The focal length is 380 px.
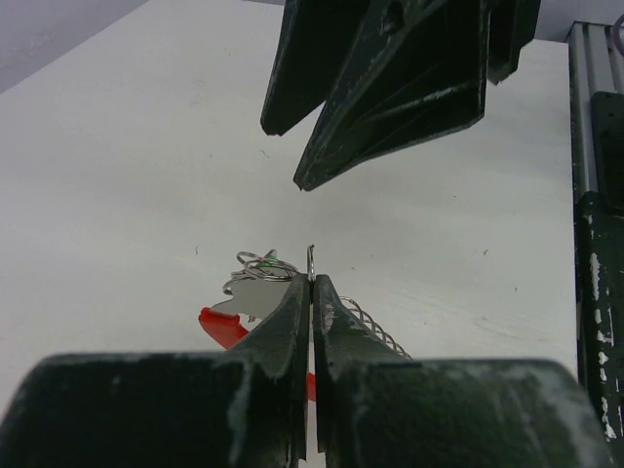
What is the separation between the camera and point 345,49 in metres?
0.167

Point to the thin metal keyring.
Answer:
(310, 259)

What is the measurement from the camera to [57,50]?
1.871ft

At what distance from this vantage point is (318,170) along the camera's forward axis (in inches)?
6.21

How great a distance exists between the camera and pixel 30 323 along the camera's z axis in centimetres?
29.4

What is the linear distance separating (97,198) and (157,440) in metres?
0.408

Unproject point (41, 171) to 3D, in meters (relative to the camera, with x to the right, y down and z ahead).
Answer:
(-0.298, -0.067, 0.405)

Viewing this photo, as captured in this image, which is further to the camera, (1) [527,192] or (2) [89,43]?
(2) [89,43]

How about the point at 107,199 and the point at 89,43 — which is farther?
the point at 89,43

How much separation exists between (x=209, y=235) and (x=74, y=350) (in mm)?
135

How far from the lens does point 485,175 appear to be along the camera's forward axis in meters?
0.380

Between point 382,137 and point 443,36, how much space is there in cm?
4.4

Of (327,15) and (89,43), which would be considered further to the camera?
(89,43)

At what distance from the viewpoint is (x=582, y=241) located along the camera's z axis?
329mm

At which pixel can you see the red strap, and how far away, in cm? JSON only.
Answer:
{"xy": [222, 328], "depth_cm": 18.4}

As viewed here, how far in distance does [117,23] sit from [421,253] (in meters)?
0.640

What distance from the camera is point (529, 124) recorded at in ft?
1.411

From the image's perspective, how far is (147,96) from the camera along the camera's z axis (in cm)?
49.0

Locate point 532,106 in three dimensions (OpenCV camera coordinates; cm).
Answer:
(25.7, -15.2, 45.2)
